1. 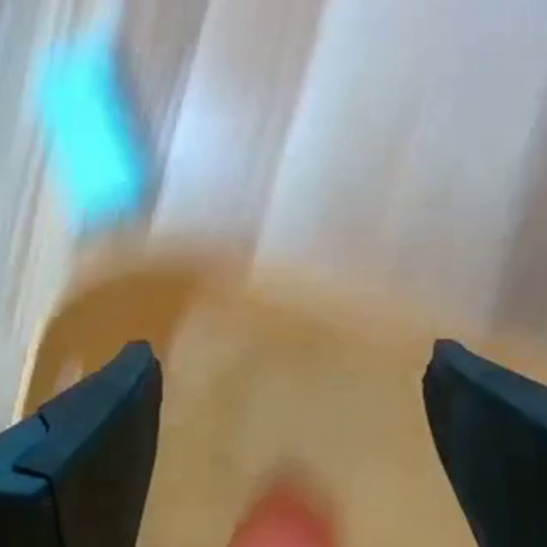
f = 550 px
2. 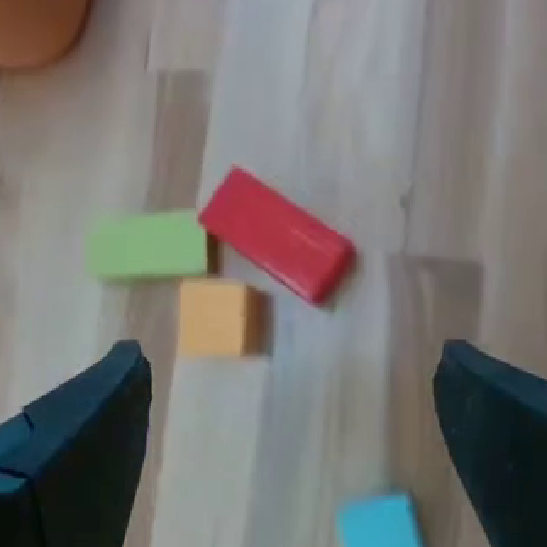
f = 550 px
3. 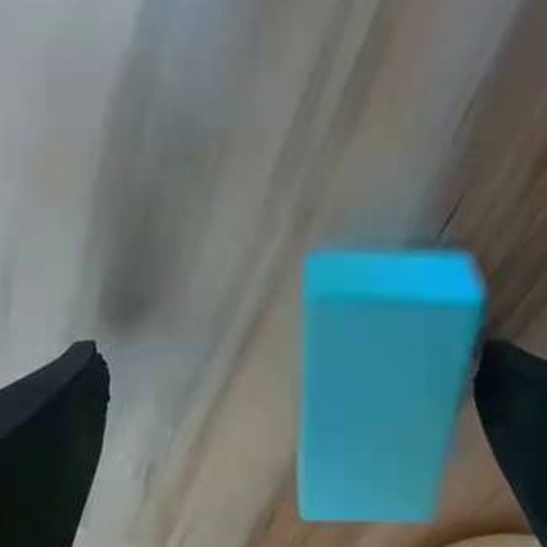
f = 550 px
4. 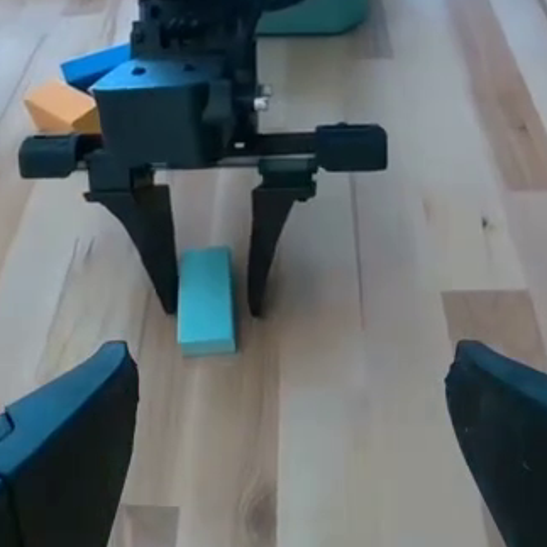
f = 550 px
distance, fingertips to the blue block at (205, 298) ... 0.191 metres.
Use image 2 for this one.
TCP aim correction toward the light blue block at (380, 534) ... 0.045 metres to the right, then 0.115 metres down.
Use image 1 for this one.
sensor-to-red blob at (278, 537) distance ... 0.219 metres.
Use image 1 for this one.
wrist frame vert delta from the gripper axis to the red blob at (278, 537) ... 0.119 metres down.
